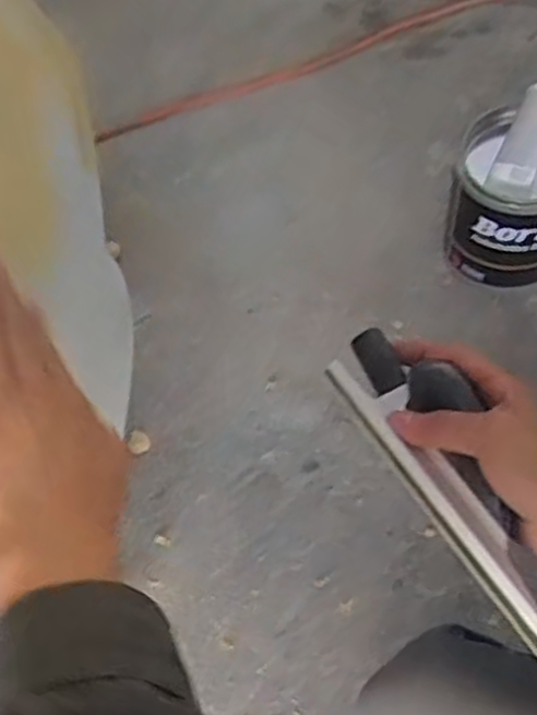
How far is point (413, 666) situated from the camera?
0.542m

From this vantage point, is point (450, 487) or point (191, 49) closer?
point (450, 487)

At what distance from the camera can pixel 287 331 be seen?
1.010 m

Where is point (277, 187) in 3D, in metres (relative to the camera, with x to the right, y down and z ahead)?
(0.013, -0.253, 1.259)

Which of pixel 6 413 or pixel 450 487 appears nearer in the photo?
pixel 6 413

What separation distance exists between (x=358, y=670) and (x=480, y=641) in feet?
0.851

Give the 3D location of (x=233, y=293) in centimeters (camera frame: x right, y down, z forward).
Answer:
(-4.5, -7.8, 102.5)

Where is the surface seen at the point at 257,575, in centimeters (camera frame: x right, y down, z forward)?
(-1.3, 24.1, 85.5)

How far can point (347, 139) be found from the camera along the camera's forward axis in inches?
48.93

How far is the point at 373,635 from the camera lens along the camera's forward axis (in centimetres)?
80.2

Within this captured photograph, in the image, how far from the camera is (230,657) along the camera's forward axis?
80.7cm

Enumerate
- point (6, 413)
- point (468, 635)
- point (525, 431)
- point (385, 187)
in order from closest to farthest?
point (6, 413), point (525, 431), point (468, 635), point (385, 187)

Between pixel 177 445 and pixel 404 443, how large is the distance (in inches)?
21.63

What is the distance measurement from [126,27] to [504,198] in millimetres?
785

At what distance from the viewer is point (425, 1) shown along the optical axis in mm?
1370

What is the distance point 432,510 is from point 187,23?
1.162 m

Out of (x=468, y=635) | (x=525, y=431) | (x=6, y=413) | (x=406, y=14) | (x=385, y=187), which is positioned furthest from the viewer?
(x=406, y=14)

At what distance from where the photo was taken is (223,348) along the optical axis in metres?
0.985

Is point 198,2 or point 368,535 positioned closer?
point 368,535

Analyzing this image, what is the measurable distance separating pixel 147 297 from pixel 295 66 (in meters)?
0.503

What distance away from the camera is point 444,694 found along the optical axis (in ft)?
1.684

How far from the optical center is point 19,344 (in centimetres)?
40.7

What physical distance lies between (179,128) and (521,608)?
101.2 centimetres
